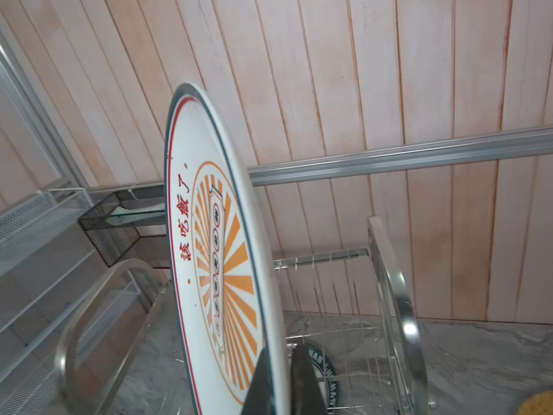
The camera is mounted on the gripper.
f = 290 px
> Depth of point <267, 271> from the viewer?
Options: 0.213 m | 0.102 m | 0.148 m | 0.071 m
0.071 m
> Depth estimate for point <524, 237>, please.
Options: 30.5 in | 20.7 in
20.7 in
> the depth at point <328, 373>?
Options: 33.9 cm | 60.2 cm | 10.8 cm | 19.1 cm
60.2 cm
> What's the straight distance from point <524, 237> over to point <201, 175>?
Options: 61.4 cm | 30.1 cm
61.4 cm
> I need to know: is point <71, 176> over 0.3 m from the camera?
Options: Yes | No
Yes
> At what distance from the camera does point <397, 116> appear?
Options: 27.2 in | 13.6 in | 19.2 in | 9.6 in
19.2 in
